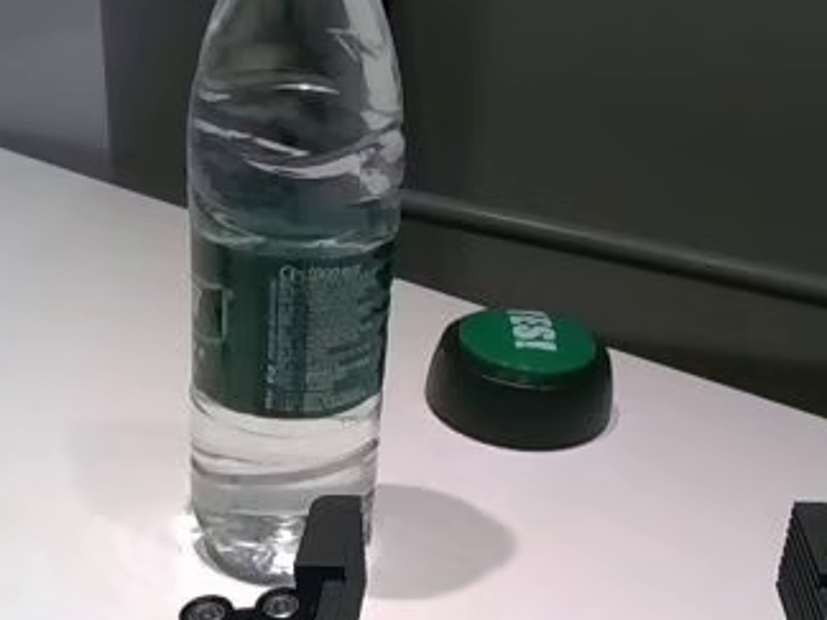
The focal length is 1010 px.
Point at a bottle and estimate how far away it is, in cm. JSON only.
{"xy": [294, 151], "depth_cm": 26.1}
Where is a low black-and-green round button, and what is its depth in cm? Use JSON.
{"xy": [516, 373], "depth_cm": 42.5}
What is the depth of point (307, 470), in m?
0.313
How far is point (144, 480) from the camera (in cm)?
38.2
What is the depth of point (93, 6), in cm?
63.5
